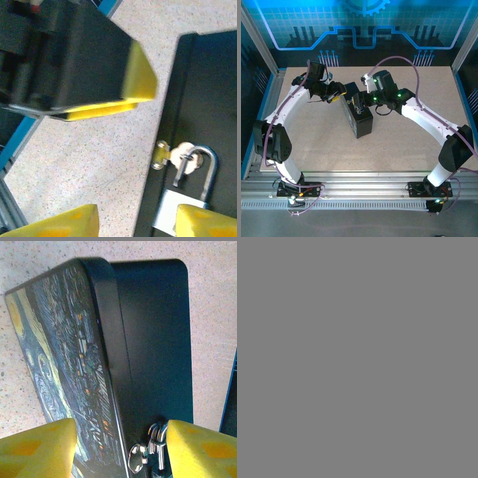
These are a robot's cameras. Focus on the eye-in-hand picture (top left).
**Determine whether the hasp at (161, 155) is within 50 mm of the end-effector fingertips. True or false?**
False

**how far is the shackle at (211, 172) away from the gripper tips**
About 7.2 cm

